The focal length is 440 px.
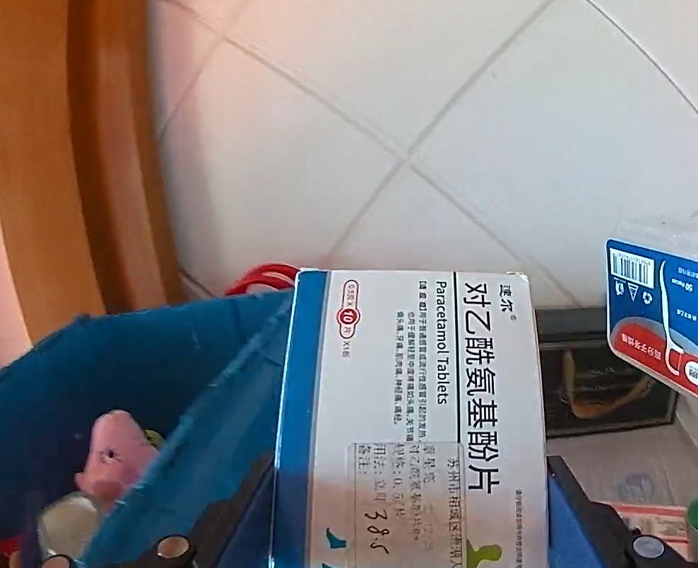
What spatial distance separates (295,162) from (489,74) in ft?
1.104

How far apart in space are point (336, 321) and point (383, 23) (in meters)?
0.646

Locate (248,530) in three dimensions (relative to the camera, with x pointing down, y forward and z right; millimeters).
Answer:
(52, 82, -24)

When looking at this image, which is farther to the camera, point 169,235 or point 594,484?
point 169,235

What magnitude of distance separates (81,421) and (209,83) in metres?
0.581

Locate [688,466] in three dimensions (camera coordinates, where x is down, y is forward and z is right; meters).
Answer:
(0.241, 0.429, 0.470)

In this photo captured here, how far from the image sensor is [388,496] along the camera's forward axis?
0.325 feet

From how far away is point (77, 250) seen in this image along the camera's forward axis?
2.181 ft

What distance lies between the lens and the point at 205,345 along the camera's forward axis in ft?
1.823

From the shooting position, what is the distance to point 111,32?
1.961 ft

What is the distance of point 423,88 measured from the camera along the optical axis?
2.038 feet

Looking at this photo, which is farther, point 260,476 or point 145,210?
point 145,210

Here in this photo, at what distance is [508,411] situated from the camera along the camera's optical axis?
107mm

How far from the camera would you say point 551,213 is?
621 mm

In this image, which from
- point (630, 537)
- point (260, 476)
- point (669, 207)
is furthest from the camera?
point (669, 207)

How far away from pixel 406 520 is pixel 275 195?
0.673 metres

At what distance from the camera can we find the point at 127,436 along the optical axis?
36.5 centimetres

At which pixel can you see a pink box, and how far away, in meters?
(655,516), 0.324 meters
